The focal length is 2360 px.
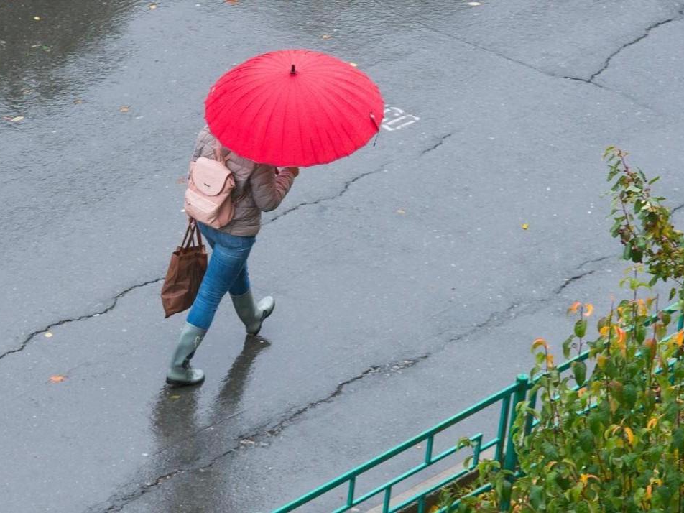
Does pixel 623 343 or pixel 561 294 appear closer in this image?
pixel 623 343

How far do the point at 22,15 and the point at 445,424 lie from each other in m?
12.1

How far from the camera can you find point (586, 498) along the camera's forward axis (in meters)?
7.13

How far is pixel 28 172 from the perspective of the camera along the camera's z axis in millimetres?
16837

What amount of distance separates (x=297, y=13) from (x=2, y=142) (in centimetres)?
476

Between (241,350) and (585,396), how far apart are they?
20.2ft

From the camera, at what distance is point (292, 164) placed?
36.7 feet

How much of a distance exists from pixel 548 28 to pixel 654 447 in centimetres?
1452

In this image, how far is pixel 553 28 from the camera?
21.2 meters

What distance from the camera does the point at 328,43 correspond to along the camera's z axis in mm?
20454

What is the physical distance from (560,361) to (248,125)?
2.70 m

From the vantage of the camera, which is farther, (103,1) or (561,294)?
(103,1)

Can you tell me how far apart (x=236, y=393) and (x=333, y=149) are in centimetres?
230

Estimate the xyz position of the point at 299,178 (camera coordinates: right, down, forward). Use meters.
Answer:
(-0.31, -0.56, 16.92)

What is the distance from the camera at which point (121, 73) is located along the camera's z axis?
63.8 ft

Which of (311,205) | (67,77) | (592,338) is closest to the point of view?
(592,338)

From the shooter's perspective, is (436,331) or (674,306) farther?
(436,331)

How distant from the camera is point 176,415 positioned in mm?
12754

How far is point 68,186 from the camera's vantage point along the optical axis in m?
16.6

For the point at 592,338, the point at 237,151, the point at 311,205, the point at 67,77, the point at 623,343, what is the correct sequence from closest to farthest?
the point at 623,343 < the point at 237,151 < the point at 592,338 < the point at 311,205 < the point at 67,77

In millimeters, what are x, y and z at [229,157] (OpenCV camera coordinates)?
(-570, -501, 11940)

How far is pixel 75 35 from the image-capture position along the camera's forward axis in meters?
20.6

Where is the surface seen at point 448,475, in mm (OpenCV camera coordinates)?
(507, 1043, 11186)
